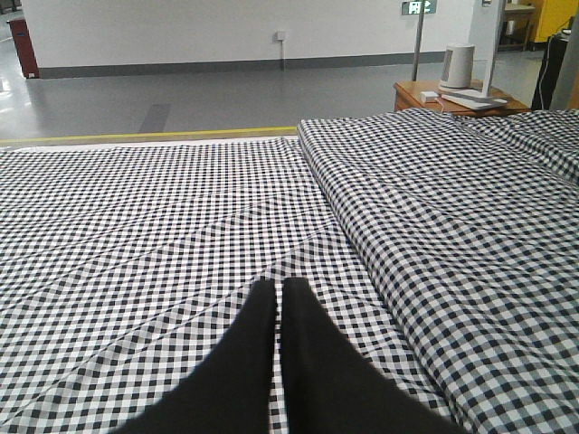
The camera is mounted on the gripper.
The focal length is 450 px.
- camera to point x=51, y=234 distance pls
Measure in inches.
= 39.9
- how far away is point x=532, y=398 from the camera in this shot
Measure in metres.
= 0.510
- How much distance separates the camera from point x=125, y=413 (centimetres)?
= 60.1
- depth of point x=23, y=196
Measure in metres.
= 1.188
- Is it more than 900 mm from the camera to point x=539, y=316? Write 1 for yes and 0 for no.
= 0
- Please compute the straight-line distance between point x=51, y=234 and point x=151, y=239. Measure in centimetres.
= 23.5
